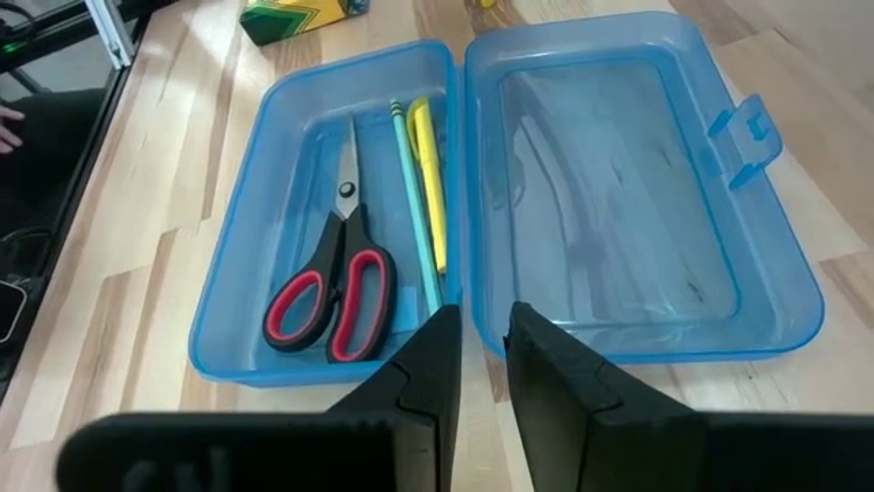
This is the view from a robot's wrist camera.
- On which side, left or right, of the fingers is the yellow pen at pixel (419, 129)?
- Left
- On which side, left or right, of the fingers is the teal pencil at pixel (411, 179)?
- Left
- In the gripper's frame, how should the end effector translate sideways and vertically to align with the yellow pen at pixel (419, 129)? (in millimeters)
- Left by 25 mm, up by 27 mm
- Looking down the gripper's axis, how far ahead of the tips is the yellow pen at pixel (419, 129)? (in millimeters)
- 202 mm
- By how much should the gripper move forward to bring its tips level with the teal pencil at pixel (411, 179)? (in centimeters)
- 17.7 cm
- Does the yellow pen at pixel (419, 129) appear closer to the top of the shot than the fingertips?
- Yes
